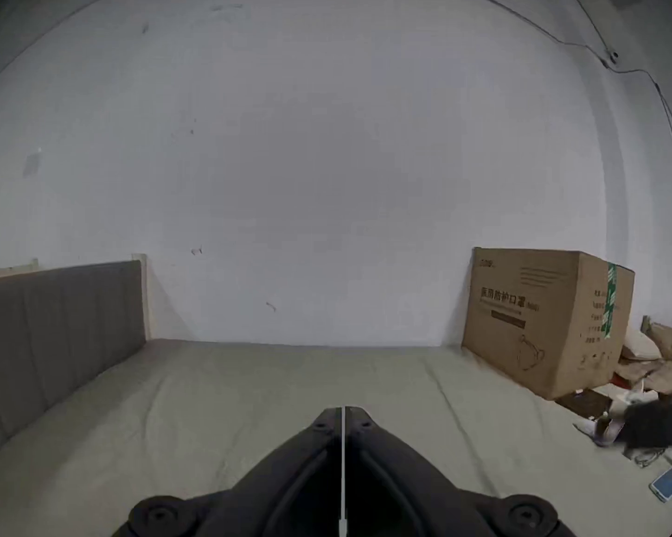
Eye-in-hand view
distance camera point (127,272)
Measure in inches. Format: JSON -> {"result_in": 32.8}
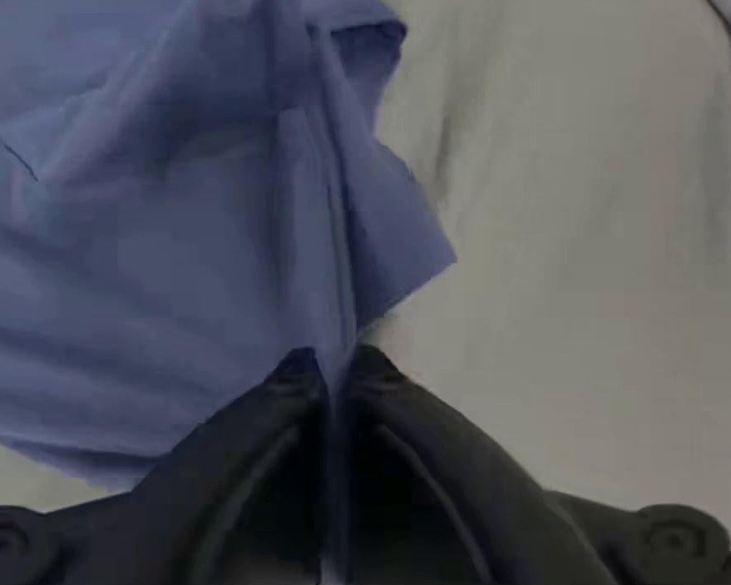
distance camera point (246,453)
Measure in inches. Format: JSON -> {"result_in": 3.0}
